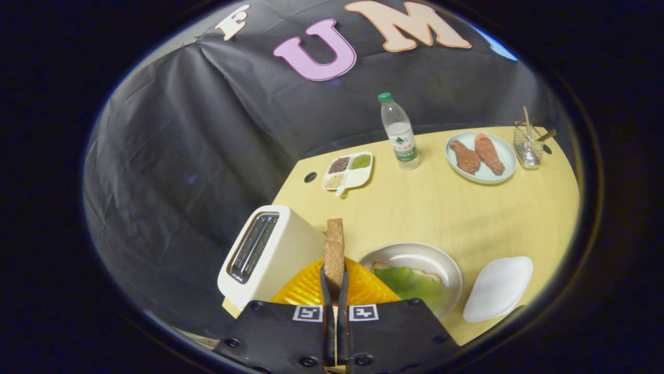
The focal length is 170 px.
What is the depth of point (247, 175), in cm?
72.2
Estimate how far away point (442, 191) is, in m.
0.334
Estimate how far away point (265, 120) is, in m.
0.663
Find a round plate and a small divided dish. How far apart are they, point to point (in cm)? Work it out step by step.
Round plate: at (480, 178), depth ≈ 26.9 cm
Small divided dish: at (342, 178), depth ≈ 49.8 cm
Difference across the image ≈ 29.6 cm
Depth difference = 49.8 - 26.9 = 22.9 cm
Total distance = √(difference across the image² + depth difference²) = √(29.6² + 22.9²) = 37.4 cm
